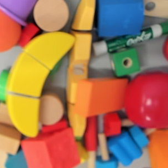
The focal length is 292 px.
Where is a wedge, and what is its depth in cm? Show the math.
Location: (99, 96)
Endpoints: (98, 78), (104, 113)
Size in pixels = √((104 - 98)² + (113 - 78)²) = 36 px
Physical size ≈ 4.8 cm
Depth = focal length · physical size / size in pixels = 292 · 4.8 / 36 = 38.9 cm
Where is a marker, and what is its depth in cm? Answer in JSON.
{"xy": [137, 37], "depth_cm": 39.1}
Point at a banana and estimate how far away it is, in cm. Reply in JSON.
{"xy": [30, 79], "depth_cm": 35.0}
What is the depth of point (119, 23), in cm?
35.8
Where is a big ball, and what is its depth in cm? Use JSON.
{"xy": [154, 99], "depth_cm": 36.3}
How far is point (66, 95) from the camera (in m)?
0.425
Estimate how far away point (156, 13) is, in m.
0.392
